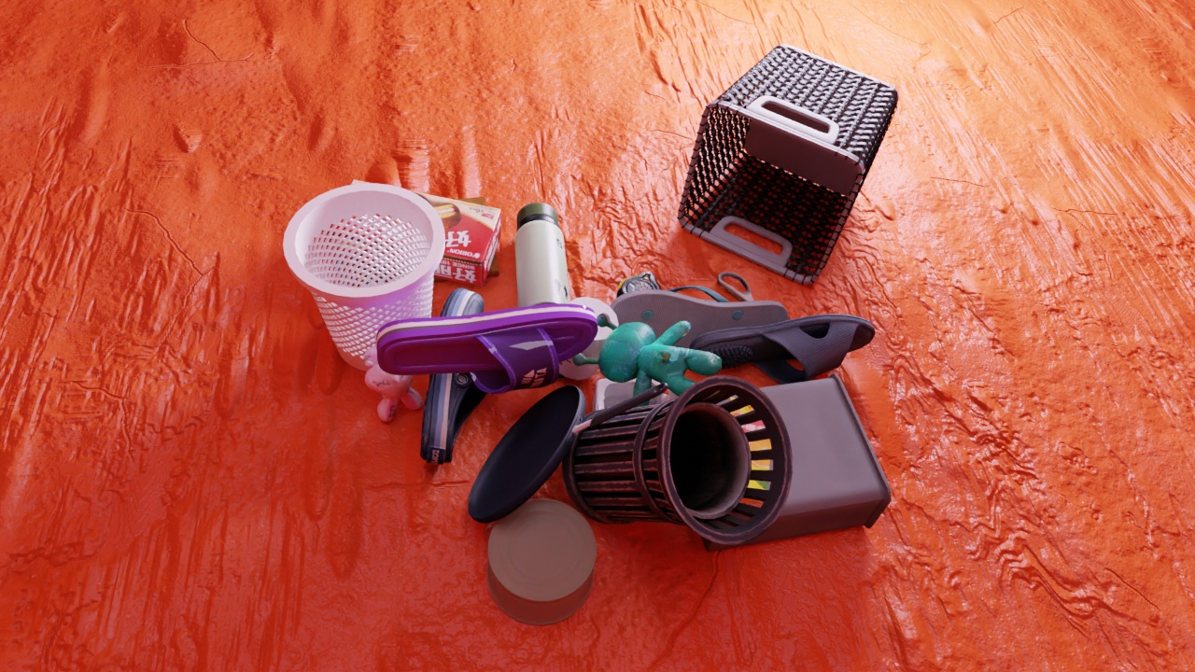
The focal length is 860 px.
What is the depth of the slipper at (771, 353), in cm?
120.1
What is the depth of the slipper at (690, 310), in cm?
124.2
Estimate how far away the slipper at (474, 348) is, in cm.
103.0
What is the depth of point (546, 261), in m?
1.231
